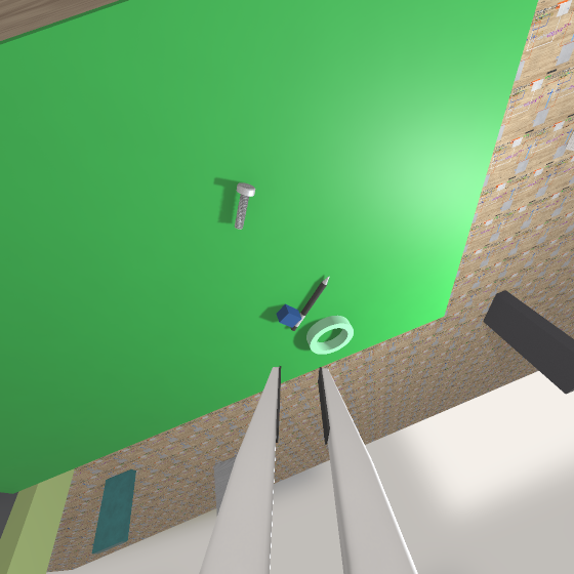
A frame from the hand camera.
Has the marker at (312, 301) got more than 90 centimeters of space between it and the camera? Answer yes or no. no
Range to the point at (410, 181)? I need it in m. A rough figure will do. It's roughly 0.40 meters from the lens.
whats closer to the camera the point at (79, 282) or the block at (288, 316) The point at (79, 282), I think.
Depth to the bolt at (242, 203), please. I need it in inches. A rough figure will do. About 13 inches from the camera.
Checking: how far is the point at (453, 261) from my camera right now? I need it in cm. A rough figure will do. The point at (453, 261) sits about 56 centimeters away.
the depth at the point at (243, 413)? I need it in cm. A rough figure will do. I'd say 224 centimeters.
